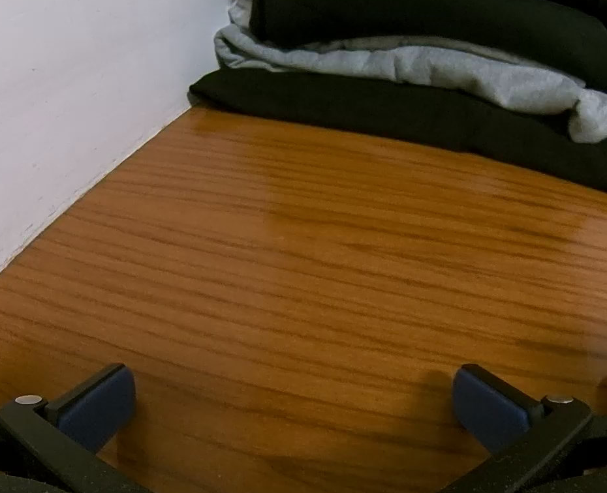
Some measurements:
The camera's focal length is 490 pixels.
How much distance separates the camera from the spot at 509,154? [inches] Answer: 11.5 inches, roughly.
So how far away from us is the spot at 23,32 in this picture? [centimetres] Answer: Approximately 16.5 centimetres.
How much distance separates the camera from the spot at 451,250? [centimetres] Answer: 22.1 centimetres from the camera.
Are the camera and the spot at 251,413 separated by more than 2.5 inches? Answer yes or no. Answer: yes
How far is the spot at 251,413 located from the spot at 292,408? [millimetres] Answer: I get 14 millimetres.
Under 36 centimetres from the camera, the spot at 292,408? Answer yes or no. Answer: yes
